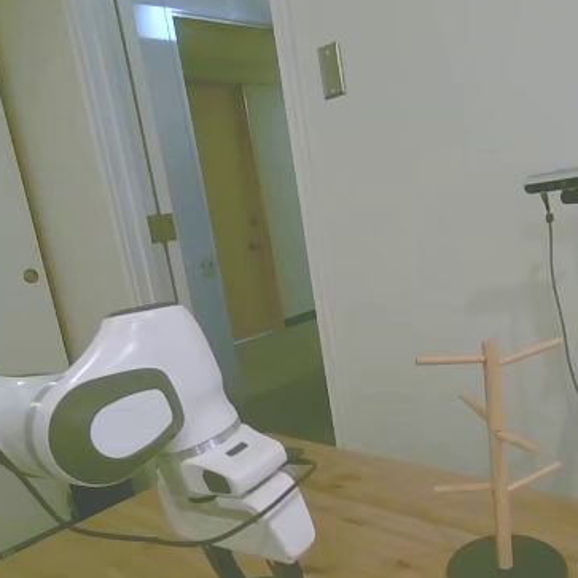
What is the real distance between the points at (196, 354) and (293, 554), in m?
0.201
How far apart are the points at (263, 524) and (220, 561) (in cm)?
13.5
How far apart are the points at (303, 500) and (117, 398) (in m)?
0.189
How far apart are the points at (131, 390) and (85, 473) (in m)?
0.072
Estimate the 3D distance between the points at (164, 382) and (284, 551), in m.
0.183
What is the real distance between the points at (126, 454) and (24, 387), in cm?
13.9
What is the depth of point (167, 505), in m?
0.674
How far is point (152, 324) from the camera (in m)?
0.542
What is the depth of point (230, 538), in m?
0.618
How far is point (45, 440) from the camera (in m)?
0.485
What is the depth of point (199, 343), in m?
0.573
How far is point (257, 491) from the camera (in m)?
0.556
